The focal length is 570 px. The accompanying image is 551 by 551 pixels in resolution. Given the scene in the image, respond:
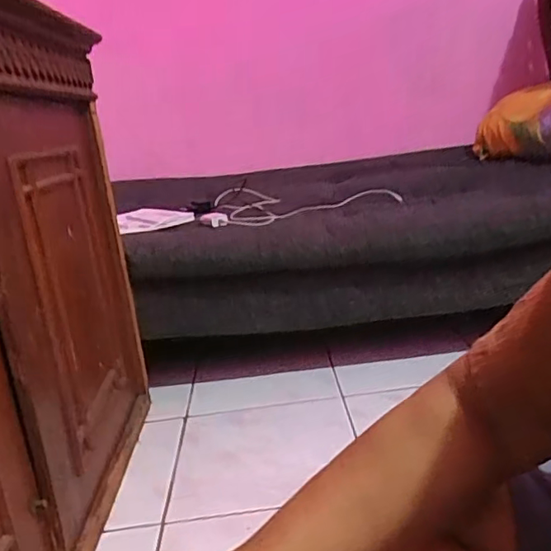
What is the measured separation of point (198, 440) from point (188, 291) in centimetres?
27.5

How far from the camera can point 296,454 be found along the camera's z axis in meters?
0.900

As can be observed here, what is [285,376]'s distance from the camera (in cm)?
120.9

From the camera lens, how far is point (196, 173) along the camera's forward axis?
6.269ft

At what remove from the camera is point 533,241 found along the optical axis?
107.8cm

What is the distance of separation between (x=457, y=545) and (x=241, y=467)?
49.8 cm

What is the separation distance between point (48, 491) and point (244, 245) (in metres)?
0.575

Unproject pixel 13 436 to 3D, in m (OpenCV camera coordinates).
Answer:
(-0.290, 0.179, 0.637)

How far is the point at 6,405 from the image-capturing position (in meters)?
0.630

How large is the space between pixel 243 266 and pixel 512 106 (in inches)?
45.15

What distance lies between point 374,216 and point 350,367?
1.147 ft

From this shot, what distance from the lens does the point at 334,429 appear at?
952 millimetres

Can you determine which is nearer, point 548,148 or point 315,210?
point 315,210

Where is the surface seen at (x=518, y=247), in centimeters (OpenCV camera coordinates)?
(45.8, -5.4, 108.3)

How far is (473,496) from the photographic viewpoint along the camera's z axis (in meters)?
0.416

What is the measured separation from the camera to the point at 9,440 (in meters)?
0.628

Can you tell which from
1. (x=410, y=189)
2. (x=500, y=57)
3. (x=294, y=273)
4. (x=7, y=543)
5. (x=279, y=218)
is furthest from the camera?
(x=500, y=57)

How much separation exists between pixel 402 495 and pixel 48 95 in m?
0.697

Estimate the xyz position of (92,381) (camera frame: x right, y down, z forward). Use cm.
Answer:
(-28.1, 16.3, 88.3)

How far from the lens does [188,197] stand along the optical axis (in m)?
1.998

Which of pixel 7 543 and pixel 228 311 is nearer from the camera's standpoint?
pixel 7 543

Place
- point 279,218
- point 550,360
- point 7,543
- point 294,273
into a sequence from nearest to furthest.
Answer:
point 550,360 → point 7,543 → point 294,273 → point 279,218
